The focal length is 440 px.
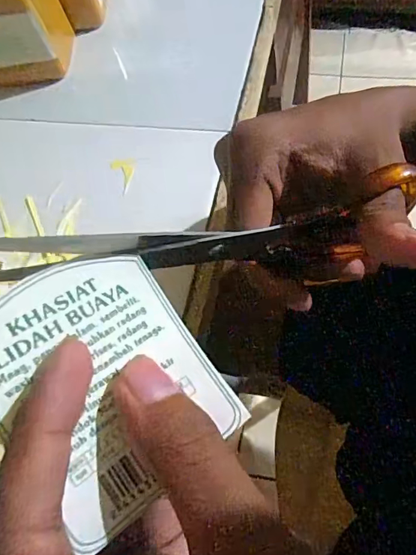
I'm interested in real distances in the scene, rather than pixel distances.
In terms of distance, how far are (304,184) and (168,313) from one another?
82 millimetres

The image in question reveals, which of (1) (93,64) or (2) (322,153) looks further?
(1) (93,64)

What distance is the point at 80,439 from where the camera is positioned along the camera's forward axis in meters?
0.132

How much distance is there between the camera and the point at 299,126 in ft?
0.596

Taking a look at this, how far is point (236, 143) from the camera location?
0.593ft

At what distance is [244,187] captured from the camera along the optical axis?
0.611ft

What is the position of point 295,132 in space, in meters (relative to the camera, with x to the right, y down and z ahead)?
(0.038, -0.063, 0.180)

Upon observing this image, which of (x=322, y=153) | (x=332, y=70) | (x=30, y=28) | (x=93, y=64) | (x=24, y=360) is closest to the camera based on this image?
(x=24, y=360)

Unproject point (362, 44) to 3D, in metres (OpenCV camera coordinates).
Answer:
(0.551, -0.836, 1.421)

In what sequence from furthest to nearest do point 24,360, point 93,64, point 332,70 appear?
point 332,70 → point 93,64 → point 24,360

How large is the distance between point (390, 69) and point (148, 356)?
1.543 meters

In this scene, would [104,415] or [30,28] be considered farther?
[30,28]

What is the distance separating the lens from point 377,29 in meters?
1.421

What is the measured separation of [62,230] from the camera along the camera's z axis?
292mm

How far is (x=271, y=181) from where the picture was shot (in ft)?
0.602

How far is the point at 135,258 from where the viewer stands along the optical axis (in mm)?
147

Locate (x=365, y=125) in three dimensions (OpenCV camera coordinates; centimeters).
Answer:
(7.2, -7.0, 18.6)

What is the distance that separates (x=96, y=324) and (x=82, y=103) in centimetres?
50.8

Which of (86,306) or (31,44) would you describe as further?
(31,44)

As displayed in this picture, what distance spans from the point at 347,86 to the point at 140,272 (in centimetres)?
143.7

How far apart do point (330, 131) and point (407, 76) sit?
1427 mm

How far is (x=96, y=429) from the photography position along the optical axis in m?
0.134
